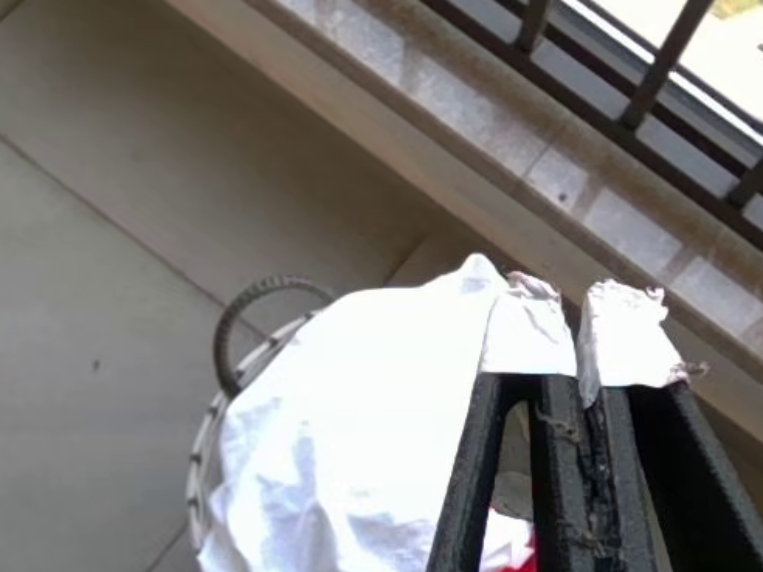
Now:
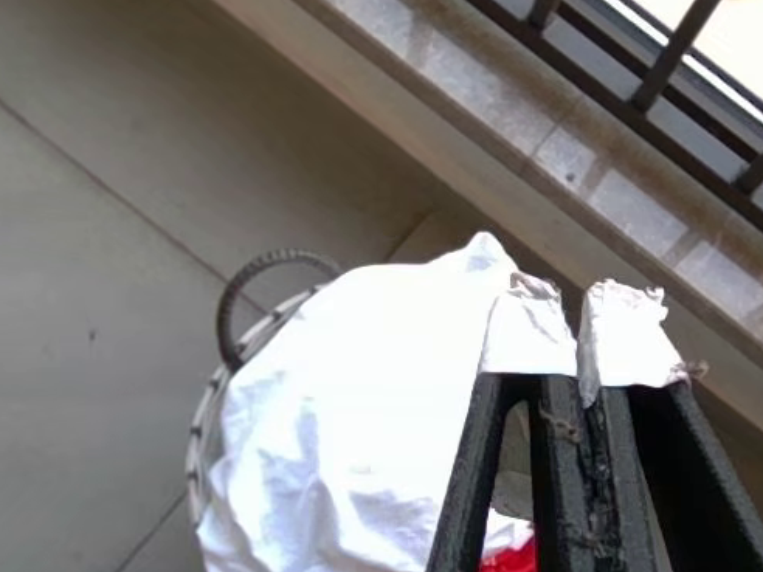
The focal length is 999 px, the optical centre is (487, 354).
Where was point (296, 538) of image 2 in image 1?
[296, 562]
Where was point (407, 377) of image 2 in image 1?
[403, 399]
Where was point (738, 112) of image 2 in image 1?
[727, 127]
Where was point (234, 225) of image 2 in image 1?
[233, 252]
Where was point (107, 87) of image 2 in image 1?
[107, 120]
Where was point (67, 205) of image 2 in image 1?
[69, 237]
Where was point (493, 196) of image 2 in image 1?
[488, 217]
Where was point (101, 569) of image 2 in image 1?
out of view
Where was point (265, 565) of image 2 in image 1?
out of view
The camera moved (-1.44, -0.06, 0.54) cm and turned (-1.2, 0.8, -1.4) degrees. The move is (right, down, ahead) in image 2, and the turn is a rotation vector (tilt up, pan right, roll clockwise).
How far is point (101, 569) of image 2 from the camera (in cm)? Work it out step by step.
Same point in image 1: out of view, so can't triangulate
Depth by eye ≈ 97.6 cm
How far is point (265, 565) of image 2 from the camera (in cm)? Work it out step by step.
Same point in image 1: out of view, so can't triangulate
Depth by eye ≈ 71.7 cm
